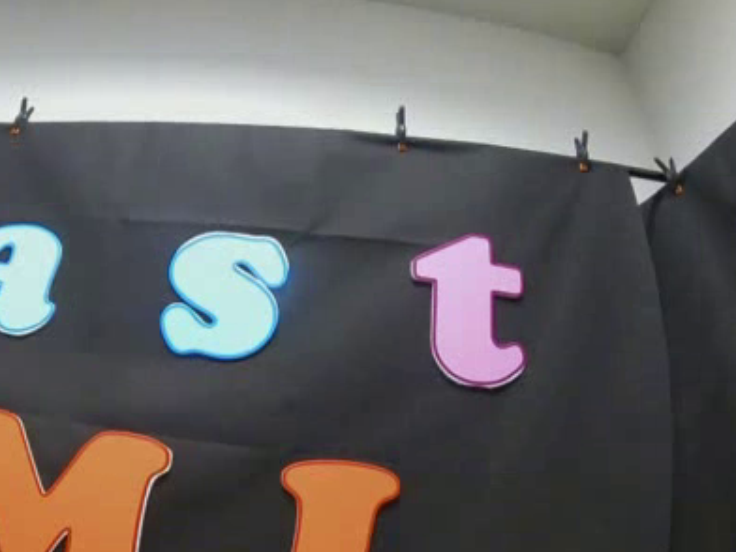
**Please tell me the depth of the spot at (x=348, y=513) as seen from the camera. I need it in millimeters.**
706 mm

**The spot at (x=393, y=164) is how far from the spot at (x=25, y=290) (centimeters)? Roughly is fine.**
59 cm

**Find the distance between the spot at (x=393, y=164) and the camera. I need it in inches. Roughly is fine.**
37 in

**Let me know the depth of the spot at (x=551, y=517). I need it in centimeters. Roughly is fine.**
77 cm

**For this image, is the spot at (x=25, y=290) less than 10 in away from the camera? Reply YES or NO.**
NO

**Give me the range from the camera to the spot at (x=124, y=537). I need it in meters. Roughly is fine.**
0.61 m

